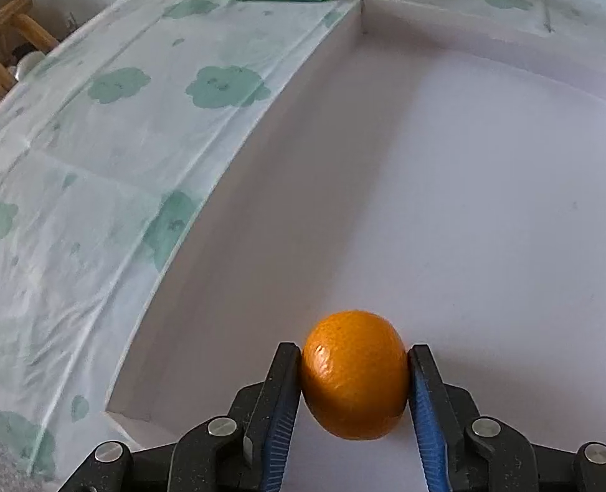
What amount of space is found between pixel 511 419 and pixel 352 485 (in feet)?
0.209

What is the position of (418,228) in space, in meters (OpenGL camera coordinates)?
(0.050, 0.008, -0.161)

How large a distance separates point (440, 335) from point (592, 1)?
0.453m

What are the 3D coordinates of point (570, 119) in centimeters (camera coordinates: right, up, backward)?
(16.3, 8.1, -18.5)

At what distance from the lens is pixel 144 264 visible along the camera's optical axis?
6.89 inches

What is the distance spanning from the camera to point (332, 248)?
0.162 meters

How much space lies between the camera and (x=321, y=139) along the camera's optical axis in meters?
0.193

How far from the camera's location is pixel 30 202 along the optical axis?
213 mm

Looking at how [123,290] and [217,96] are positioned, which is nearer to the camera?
[123,290]

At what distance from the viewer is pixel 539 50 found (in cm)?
19.7

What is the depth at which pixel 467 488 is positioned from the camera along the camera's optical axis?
5.7 centimetres

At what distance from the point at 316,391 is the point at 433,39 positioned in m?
0.239

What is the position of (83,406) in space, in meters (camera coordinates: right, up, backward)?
(-0.103, -0.071, -0.144)

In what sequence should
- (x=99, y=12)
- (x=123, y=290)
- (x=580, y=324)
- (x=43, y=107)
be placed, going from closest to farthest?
1. (x=580, y=324)
2. (x=123, y=290)
3. (x=43, y=107)
4. (x=99, y=12)

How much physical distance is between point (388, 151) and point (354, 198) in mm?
34

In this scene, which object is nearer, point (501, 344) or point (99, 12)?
point (501, 344)

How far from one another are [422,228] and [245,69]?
0.168 meters

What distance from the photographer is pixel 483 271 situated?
14.7cm

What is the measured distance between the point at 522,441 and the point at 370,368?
1.76 inches

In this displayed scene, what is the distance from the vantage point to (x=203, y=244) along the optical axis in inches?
6.22

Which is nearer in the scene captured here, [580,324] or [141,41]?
[580,324]

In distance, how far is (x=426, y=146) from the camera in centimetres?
18.4

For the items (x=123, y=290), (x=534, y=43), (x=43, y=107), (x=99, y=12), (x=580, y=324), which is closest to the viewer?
(x=580, y=324)
